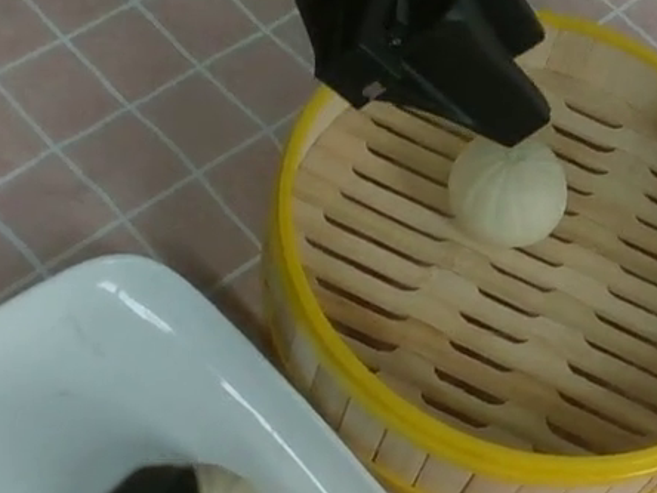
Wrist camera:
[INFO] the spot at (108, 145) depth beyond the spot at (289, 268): 10.1 centimeters
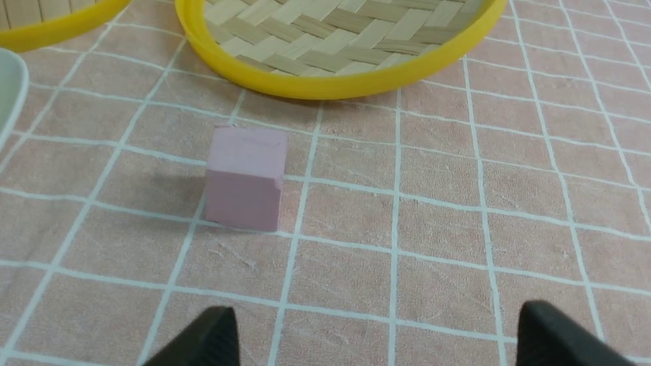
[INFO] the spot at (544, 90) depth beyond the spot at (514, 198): 8.8 centimeters
